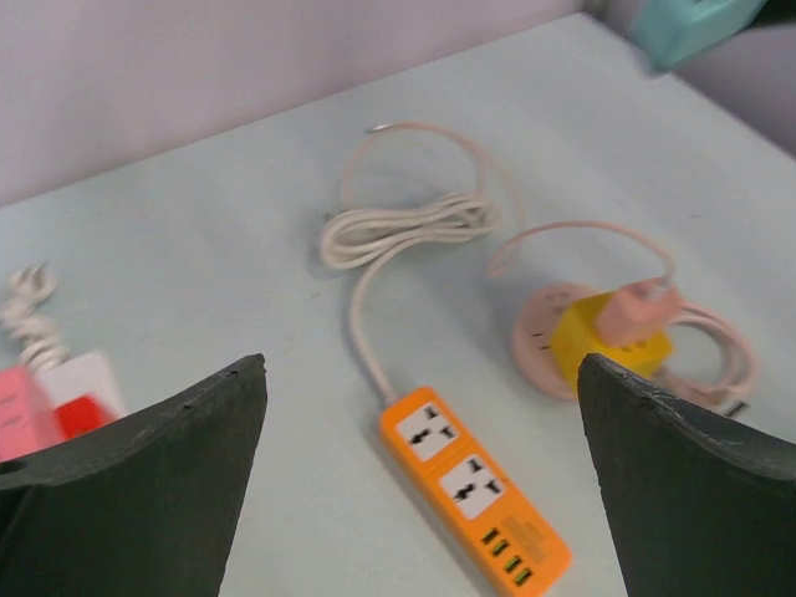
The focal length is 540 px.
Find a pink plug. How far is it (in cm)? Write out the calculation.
Location: (644, 305)
Edge pixels: (597, 331), (677, 291)
Size in the image = √((677 - 597)² + (331 - 291)²) = 89 px
Actual size ≈ 5.8 cm
Distance from the camera = focal length · actual size / size in the image = 540 · 5.8 / 89 = 35.2 cm
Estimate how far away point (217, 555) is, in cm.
11.4
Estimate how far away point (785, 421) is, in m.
0.448
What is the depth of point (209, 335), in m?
0.451
